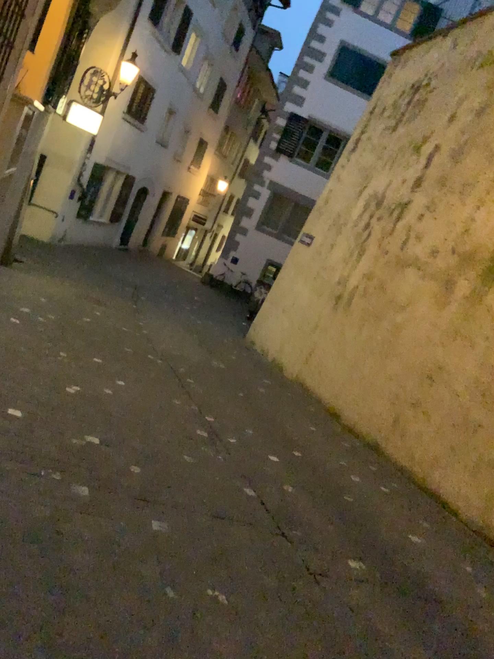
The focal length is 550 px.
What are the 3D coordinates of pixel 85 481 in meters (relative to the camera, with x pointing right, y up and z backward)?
(-0.87, -0.85, -2.94)

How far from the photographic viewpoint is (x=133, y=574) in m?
2.31

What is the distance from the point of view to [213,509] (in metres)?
3.36

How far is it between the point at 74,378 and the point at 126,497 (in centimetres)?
193

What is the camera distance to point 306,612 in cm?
262

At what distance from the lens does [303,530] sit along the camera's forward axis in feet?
11.8

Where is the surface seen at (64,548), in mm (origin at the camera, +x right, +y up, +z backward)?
(-751, -931, -2262)

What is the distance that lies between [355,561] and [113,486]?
1577 millimetres

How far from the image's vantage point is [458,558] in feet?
13.7

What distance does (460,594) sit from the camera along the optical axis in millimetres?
3494

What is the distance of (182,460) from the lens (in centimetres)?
396

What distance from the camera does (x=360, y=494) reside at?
15.9 feet

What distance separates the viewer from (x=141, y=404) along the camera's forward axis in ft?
16.1

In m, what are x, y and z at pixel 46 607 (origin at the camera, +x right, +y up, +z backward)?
(-0.69, -0.98, -1.89)
